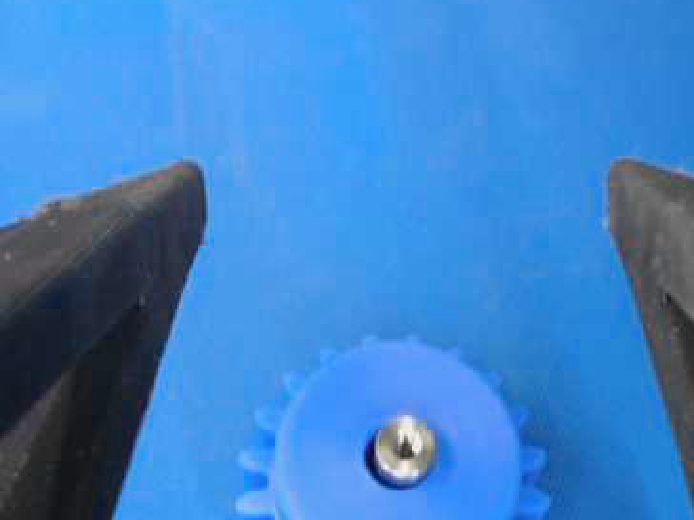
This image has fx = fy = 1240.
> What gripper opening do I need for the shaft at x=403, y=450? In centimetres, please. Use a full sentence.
The real-world width of the shaft at x=403, y=450 is close to 1.2 cm.
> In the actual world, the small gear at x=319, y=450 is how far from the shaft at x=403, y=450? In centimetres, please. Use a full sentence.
As the crow flies, the small gear at x=319, y=450 to the shaft at x=403, y=450 is 1.6 cm.
